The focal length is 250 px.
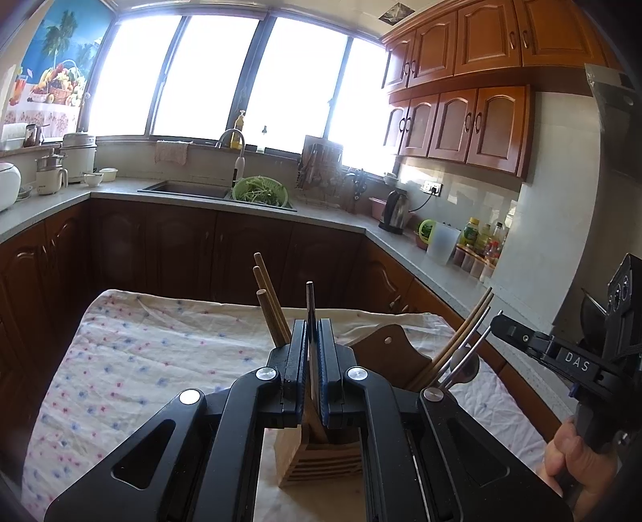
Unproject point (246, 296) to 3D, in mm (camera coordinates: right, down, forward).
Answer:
(-320, 166, 1231)

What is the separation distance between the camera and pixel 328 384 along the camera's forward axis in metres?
0.08

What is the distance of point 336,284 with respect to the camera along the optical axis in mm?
1308

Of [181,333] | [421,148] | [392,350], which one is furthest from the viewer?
[421,148]

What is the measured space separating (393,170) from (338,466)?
6.729 ft

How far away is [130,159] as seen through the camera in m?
1.24

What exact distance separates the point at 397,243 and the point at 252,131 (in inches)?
46.16

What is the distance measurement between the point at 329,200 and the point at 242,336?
4.166 feet

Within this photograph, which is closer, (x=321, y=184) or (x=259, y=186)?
(x=259, y=186)

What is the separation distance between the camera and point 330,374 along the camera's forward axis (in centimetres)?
8.0

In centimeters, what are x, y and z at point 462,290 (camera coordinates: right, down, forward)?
(50.5, 9.0, 69.8)

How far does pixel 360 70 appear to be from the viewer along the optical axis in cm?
148.2

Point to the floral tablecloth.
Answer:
(140,361)

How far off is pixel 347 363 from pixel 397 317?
18.72 inches

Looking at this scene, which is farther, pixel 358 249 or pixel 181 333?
pixel 358 249

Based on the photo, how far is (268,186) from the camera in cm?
131.8

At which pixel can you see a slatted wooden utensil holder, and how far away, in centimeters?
(321, 453), 14.1 centimeters

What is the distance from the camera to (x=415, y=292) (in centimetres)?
80.3

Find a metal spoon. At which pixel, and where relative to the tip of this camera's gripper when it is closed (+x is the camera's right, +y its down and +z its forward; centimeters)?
(468, 367), offset (14.4, 5.8, 4.4)

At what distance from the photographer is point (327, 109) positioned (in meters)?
1.58

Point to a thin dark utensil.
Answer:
(309, 298)
